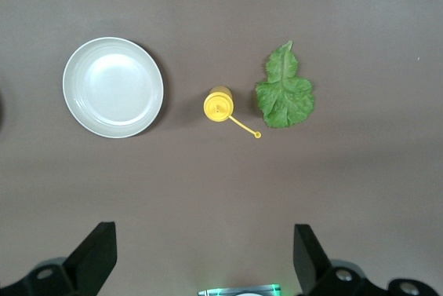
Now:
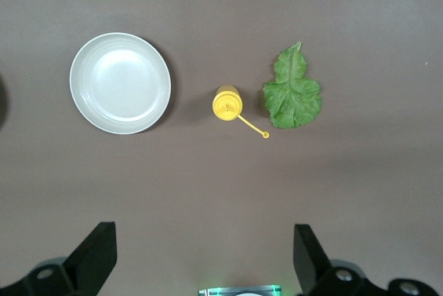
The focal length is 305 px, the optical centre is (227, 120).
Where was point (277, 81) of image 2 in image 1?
[270, 80]
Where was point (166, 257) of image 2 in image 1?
[165, 260]
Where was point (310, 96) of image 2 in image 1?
[302, 94]
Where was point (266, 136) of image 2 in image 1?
[258, 136]
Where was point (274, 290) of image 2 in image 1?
[273, 290]
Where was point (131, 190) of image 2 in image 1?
[127, 193]
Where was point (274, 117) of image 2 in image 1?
[267, 117]
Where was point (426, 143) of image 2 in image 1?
[421, 138]
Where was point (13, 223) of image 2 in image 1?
[12, 229]
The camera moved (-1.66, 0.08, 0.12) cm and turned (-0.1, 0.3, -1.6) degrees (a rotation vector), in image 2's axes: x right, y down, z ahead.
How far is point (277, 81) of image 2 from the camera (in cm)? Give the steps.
In image 1: (270, 80)
Lens distortion: small
Without the rotation = (270, 80) rotated by (0.1, -0.3, 1.6) degrees = (269, 81)
Disparity in x = 269 - 277 = -8 px, too small to triangulate
Depth by eye ≈ 60.1 cm
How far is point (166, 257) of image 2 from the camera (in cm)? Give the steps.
In image 1: (165, 260)
Lens distortion: small
Without the rotation = (165, 260) rotated by (0.1, -0.3, 1.6) degrees = (160, 258)
Disparity in x = 160 - 166 = -6 px, too small to triangulate
Depth by eye ≈ 69.8 cm
